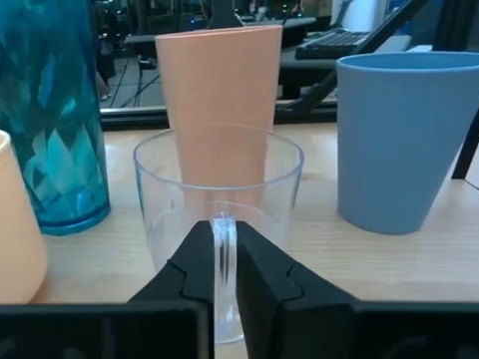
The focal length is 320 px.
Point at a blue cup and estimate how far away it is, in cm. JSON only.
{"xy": [411, 94], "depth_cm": 16.6}
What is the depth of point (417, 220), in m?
0.21
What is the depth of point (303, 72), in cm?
79.6
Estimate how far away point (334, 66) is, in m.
0.75
